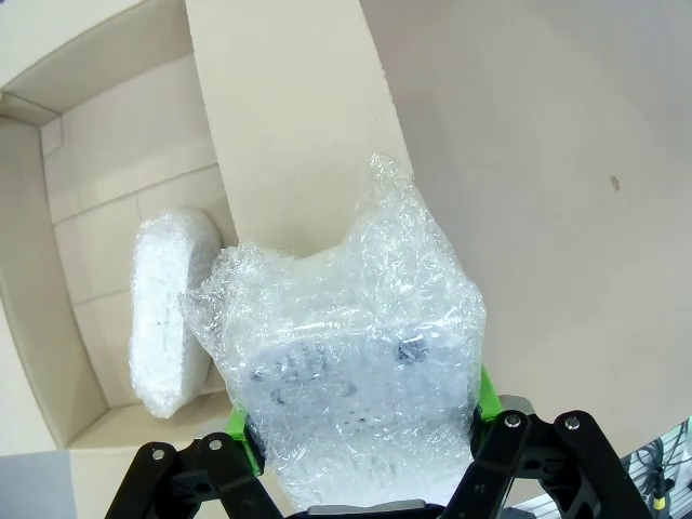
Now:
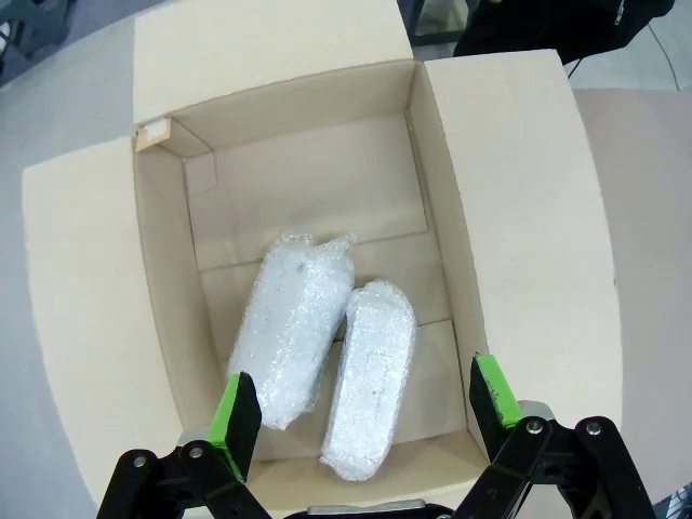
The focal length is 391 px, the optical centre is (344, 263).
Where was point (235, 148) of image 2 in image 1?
[75, 108]
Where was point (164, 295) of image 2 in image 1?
[7, 246]
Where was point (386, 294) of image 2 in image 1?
[166, 221]
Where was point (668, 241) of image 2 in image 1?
[564, 149]
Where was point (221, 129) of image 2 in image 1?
[51, 93]
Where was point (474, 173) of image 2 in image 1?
[221, 79]
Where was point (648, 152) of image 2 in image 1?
[526, 48]
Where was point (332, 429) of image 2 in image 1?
[133, 364]
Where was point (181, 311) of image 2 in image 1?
[25, 261]
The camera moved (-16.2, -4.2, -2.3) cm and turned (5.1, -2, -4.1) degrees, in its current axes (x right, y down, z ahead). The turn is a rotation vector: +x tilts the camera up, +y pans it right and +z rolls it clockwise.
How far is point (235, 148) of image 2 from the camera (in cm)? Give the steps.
Same point in image 1: (75, 108)
Lens distortion: too large to triangulate
Estimated depth ≈ 38.7 cm
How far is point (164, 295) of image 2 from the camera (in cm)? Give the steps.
Same point in image 1: (7, 246)
Lens distortion: too large to triangulate
Estimated depth ≈ 31.2 cm
